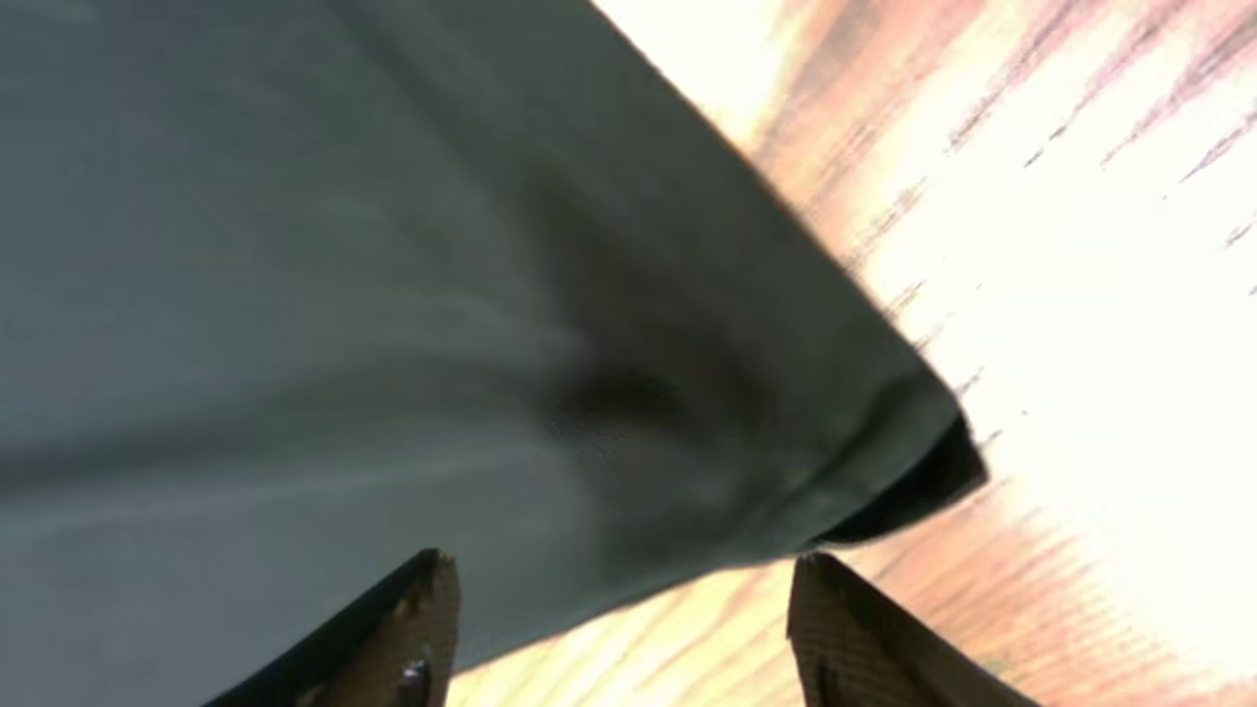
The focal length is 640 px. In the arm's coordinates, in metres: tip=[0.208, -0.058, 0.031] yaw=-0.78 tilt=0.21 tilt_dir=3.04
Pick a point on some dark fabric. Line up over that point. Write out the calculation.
Dark fabric: pixel (425, 307)
Going straight down, the gripper lands at: (655, 420)
Offset right in the picture ≈ -0.047 m
Offset up in the picture ≈ 0.021 m
Picture right, in the arm's axes = (cos(yaw), sin(yaw)) = (cos(-0.78), sin(-0.78)) = (0.711, -0.703)
Picture up, in the arm's axes = (-sin(yaw), cos(yaw)) = (0.703, 0.711)
Move = offset right · picture right + offset up · picture up = -0.047 · (0.711, -0.703) + 0.021 · (0.703, 0.711) = (-0.019, 0.048) m
Goal = tip + move = (0.208, -0.058) + (-0.019, 0.048) = (0.189, -0.010) m
Distance to move = √((-0.019)² + 0.048²) = 0.052 m
Lined up before the move (within 0.02 m)? 0.052 ≥ 0.02, so no
